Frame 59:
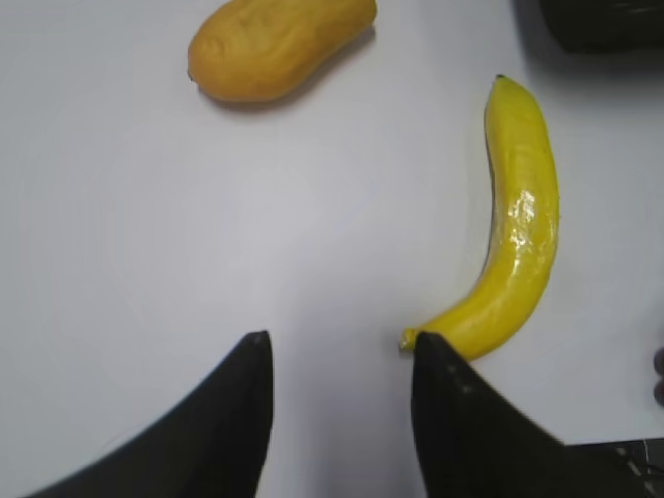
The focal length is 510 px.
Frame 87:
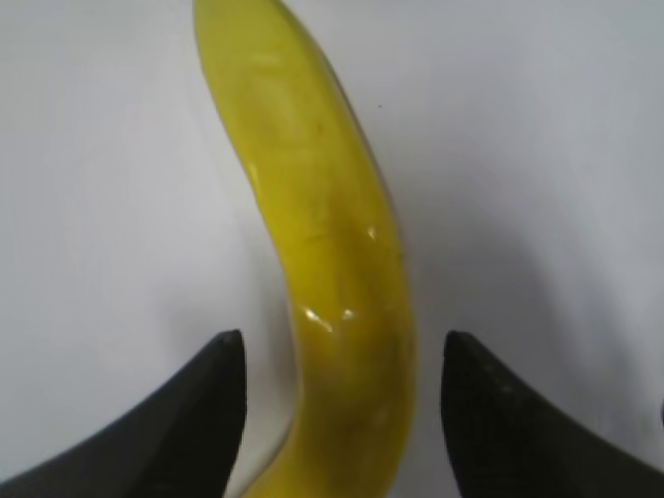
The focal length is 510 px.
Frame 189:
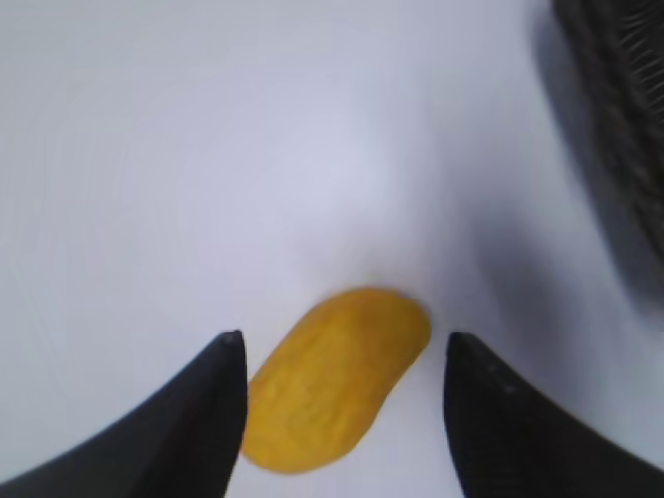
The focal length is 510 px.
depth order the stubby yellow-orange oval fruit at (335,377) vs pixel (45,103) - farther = pixel (45,103)
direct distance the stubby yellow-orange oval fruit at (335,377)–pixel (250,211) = 101 millimetres
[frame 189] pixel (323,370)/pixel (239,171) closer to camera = pixel (323,370)
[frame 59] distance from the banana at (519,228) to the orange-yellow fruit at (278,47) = 165 millimetres
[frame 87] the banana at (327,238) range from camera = 128 millimetres
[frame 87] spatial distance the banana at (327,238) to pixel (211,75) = 50 millimetres
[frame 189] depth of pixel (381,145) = 273 millimetres
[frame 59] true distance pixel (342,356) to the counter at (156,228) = 129 millimetres
